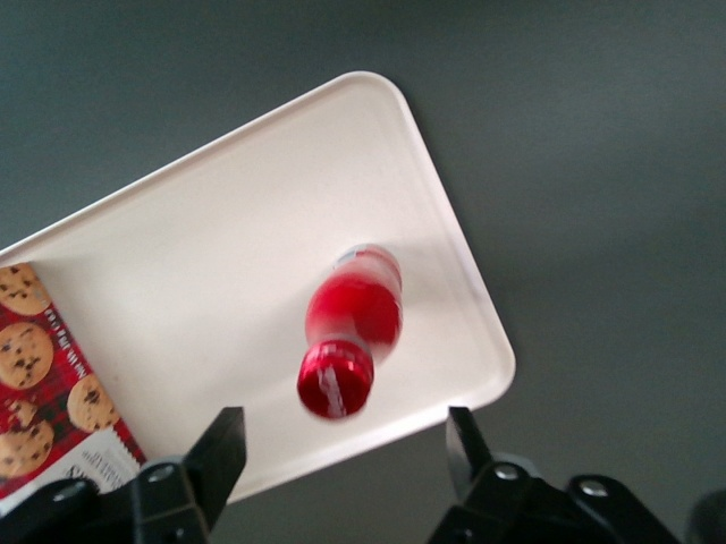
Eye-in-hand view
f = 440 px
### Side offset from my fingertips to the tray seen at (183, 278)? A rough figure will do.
left by 133 millimetres

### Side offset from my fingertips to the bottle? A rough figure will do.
right by 3 millimetres

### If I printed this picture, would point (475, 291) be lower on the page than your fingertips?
no

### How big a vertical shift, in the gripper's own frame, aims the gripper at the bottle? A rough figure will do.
up by 29 millimetres

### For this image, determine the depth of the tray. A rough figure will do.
334 millimetres

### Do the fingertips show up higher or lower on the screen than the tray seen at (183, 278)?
lower

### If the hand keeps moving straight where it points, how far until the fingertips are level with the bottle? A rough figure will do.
51 millimetres

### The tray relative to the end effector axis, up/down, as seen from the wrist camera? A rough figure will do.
up by 26 millimetres

